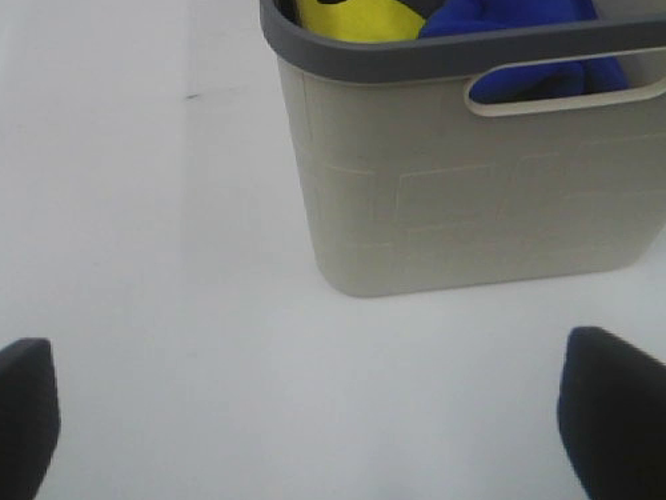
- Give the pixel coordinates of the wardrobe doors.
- can't see any wardrobe doors
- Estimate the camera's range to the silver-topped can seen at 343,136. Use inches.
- silver-topped can not visible
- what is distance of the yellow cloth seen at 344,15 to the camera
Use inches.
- 19.9 inches
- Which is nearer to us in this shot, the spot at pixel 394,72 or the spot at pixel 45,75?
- the spot at pixel 394,72
